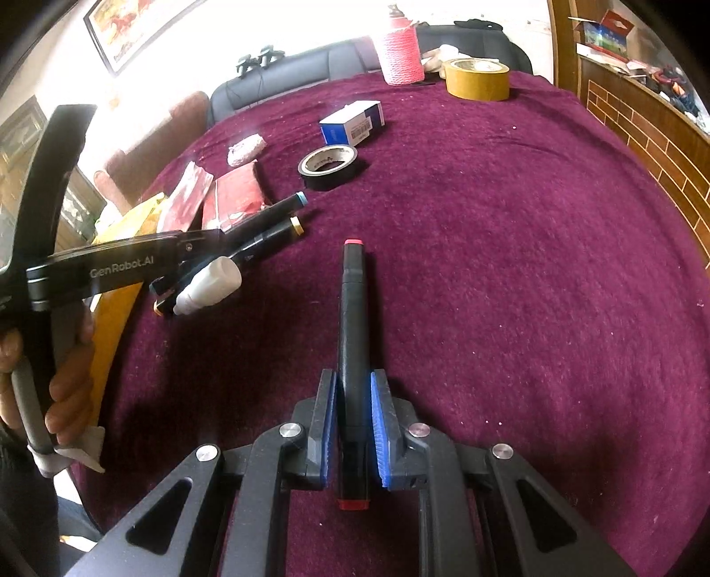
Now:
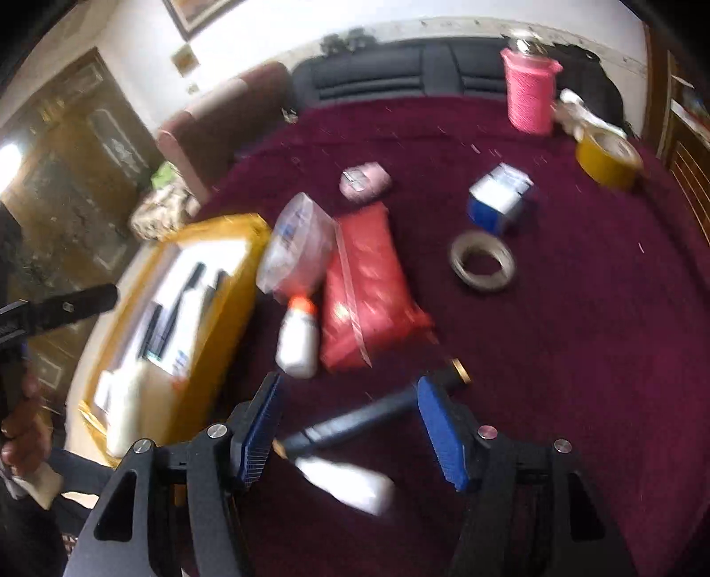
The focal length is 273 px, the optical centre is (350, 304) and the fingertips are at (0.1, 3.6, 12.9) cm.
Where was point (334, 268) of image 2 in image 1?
[208, 202]
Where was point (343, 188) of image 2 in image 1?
[229, 160]
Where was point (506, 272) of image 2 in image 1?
[346, 160]
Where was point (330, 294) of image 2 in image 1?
[205, 218]
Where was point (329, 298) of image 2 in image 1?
[204, 221]
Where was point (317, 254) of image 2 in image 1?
[193, 195]
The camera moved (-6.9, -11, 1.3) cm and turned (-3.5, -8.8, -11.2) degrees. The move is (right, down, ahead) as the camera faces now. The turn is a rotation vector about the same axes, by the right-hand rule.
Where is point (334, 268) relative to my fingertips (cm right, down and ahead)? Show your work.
Same point in image 1: (208, 202)
Lens distortion: too large to triangulate
Depth by eye: about 23.4 cm
Right of the camera = (x - centre x) * depth / focal length = (334 - 350) * 23.4 / 273 = -1.4 cm
Down from the camera = (y - centre y) * depth / focal length = (268 - 304) * 23.4 / 273 = -3.1 cm
From the fingertips = (right, down, depth) - fingertips = (-1.4, -3.1, 23.4) - (0.1, 3.6, 12.9) = (-1.5, -6.7, 10.5) cm
Between the fingers? no
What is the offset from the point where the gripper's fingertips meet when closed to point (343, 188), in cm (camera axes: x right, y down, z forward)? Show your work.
Same point in image 1: (229, 160)
Lens distortion: too large to triangulate
Depth by eye: about 30.9 cm
Right of the camera: about -0.8 cm
Down from the camera: about -14.1 cm
From the fingertips = (right, down, depth) - fingertips = (-0.8, -14.1, 30.9) - (0.1, 3.6, 12.9) = (-0.9, -17.7, 18.0) cm
Between the fingers? no
